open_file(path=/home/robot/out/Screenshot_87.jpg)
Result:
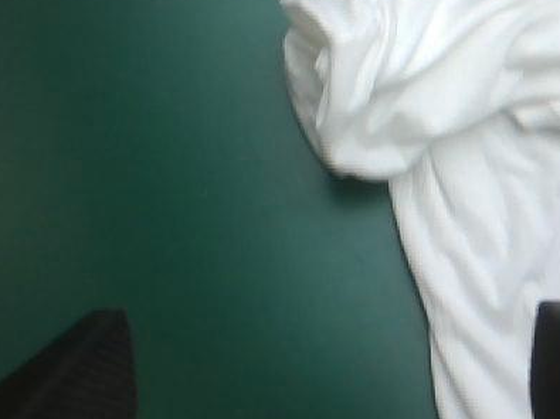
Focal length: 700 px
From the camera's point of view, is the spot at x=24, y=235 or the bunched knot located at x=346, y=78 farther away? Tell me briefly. The farther one is the spot at x=24, y=235.
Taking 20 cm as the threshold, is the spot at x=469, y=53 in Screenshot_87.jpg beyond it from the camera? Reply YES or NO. YES
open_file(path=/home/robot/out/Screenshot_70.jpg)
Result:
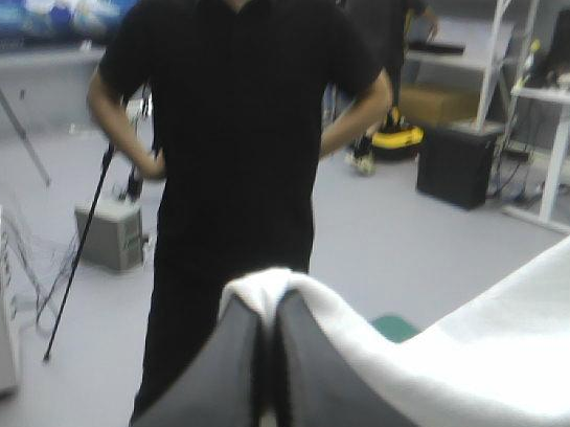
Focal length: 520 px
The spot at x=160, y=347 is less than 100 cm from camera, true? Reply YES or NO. NO
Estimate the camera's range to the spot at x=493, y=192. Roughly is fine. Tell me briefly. Roughly 392 cm.
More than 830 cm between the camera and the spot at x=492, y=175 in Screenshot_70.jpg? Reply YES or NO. NO
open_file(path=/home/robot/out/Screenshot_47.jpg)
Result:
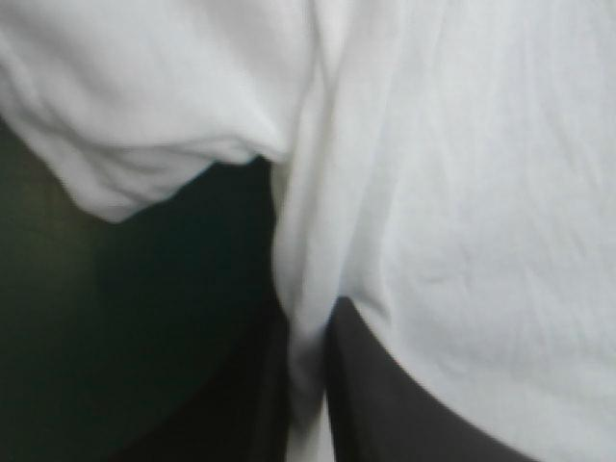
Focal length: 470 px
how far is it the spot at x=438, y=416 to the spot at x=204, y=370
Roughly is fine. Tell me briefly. Looks like 7 cm.
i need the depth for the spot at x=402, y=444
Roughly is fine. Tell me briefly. I'd estimate 6 cm.
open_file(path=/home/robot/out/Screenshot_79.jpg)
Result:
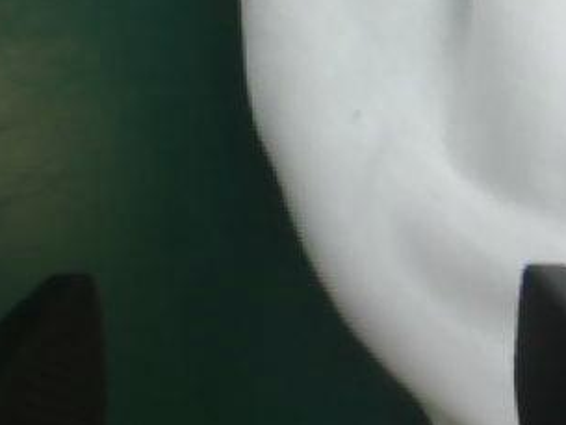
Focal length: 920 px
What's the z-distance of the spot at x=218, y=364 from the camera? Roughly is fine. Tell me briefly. That's 18 cm.
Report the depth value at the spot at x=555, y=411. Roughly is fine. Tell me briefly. It's about 11 cm away.
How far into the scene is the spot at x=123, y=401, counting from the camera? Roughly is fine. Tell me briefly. 18 cm from the camera.
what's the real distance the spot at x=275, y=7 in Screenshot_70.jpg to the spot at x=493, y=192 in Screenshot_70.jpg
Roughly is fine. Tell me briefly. Straight line: 324 cm.
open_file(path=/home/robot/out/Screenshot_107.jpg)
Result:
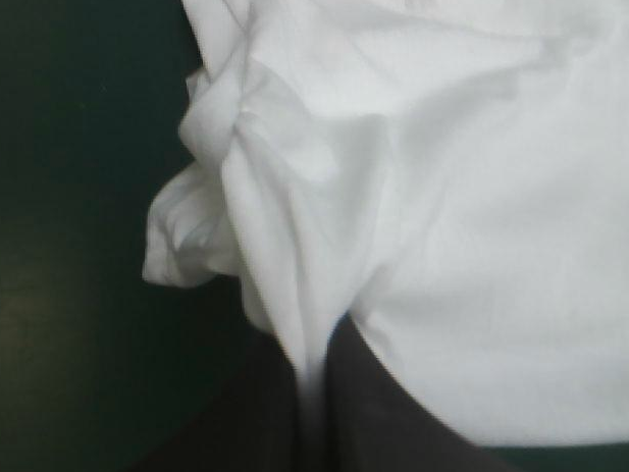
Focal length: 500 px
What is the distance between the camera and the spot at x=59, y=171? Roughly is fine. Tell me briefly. Maybe 24 cm.
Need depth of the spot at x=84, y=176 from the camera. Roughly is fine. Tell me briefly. It's roughly 24 cm from the lens.
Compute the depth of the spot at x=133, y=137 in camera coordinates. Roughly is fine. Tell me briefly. 24 cm.
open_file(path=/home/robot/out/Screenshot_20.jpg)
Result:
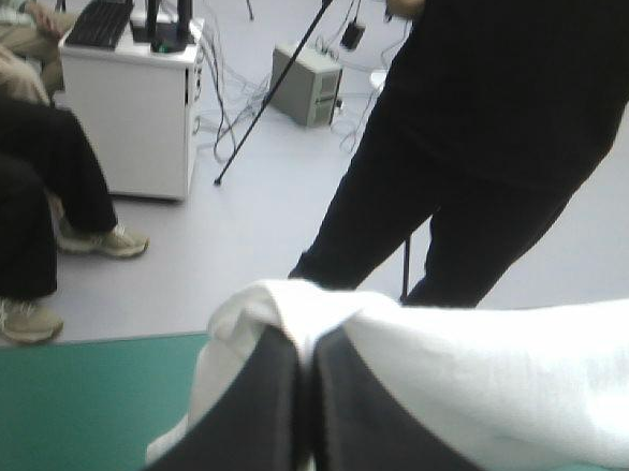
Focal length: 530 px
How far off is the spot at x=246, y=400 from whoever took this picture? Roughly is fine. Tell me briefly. 8 cm, roughly.
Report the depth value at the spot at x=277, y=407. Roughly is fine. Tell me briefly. Around 8 cm.
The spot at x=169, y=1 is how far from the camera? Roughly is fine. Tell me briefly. About 194 cm from the camera.
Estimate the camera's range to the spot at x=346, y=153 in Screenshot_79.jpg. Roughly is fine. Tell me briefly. Maybe 16 cm.
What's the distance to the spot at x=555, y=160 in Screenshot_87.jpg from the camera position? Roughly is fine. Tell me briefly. I'd estimate 39 cm.
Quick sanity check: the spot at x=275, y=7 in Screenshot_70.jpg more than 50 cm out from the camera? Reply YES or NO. YES
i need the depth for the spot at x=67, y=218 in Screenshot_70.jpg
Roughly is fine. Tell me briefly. Maybe 337 cm.
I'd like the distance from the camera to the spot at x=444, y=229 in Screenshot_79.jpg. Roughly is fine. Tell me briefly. Its depth is about 16 cm.
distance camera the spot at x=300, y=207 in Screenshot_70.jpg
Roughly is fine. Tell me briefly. 128 cm, roughly.
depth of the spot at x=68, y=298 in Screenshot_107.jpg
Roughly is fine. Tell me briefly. Roughly 24 cm.
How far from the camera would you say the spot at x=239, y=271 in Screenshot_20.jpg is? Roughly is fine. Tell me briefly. Approximately 181 cm.
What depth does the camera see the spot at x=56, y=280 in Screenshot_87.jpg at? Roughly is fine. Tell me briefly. That's 41 cm.
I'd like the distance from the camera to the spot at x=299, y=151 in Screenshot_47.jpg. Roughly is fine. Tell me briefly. 11 cm or so.
